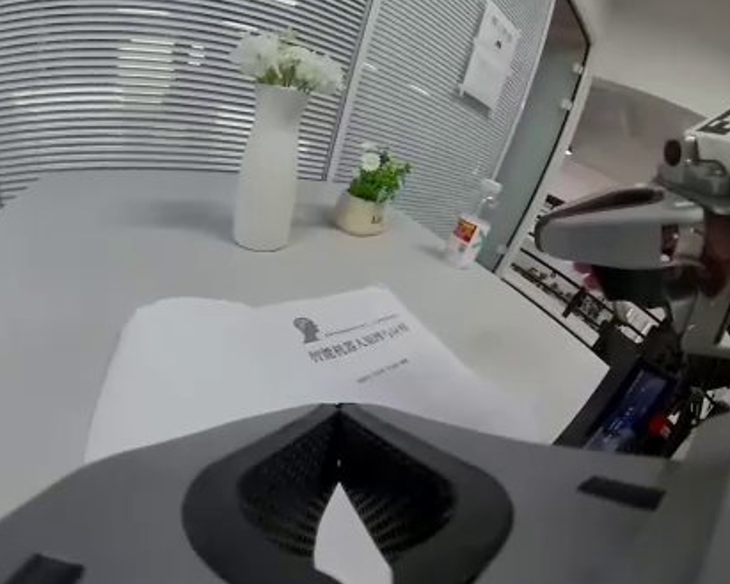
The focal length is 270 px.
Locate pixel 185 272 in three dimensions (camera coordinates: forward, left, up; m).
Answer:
(0.301, 0.231, 0.022)

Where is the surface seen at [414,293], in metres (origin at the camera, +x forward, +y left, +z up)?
(0.426, -0.079, -0.003)

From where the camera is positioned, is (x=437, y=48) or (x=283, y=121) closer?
(x=283, y=121)

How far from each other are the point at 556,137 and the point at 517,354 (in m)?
2.47

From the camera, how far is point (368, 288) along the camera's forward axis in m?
0.37

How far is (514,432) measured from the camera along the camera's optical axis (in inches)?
9.41

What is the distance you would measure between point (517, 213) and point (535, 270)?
61.8 cm

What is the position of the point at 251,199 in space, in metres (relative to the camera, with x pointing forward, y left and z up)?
(0.351, 0.164, 0.133)

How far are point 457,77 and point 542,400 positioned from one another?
129.2 centimetres

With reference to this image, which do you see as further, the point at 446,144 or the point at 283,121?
the point at 446,144

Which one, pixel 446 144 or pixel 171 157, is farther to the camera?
pixel 446 144

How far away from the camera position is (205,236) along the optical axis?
1.249 ft

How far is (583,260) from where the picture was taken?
0.14 m

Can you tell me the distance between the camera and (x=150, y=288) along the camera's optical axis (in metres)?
0.26

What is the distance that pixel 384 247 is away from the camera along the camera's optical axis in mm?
545

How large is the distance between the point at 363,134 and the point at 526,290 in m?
2.23

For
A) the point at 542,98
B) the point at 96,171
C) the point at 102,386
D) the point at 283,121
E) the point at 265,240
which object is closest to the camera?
the point at 102,386

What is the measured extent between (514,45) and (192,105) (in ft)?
5.07

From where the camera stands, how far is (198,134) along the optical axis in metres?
0.61

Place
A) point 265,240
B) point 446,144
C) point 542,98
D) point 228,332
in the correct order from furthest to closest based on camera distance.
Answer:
point 542,98 → point 446,144 → point 265,240 → point 228,332

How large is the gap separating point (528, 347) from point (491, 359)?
10.1cm

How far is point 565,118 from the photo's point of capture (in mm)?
1732

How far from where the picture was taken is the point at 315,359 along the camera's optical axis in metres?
0.25
